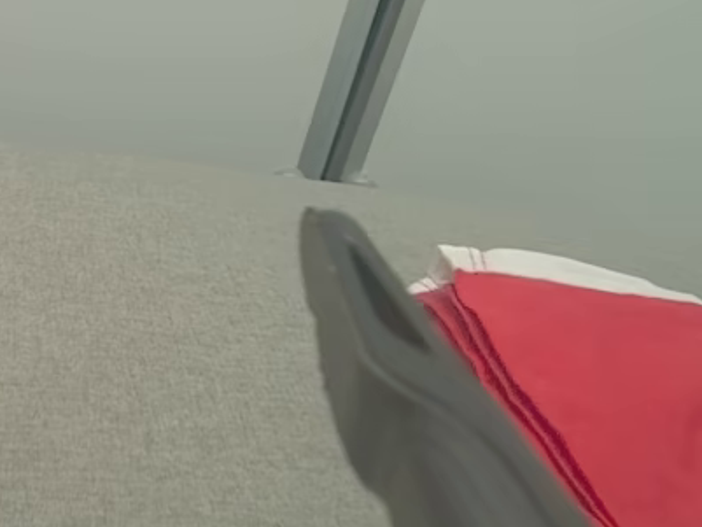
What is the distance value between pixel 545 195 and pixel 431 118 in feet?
0.51

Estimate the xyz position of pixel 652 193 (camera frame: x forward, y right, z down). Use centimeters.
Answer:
(97.5, 30.2, -7.5)

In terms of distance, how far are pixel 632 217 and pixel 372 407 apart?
94.2cm

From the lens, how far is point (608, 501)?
0.27 m

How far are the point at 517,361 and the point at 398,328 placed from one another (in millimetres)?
221

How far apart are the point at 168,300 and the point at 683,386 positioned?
7.30 inches

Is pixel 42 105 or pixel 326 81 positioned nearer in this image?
pixel 42 105

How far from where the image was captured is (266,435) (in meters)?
0.29

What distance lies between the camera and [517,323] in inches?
12.68

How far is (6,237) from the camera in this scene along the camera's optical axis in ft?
1.13

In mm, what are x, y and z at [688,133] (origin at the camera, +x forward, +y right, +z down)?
(942, 328, -132)

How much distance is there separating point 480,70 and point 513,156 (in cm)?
10.5

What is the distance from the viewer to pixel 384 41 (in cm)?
79.4

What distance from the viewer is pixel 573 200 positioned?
0.94 m

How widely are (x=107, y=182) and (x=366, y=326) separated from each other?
0.36 metres

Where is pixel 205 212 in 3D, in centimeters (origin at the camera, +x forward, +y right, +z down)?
(42.6, -7.1, -2.4)

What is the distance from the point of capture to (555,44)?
844 millimetres

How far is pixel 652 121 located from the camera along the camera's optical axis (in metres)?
0.92

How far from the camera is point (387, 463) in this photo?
8.3 cm
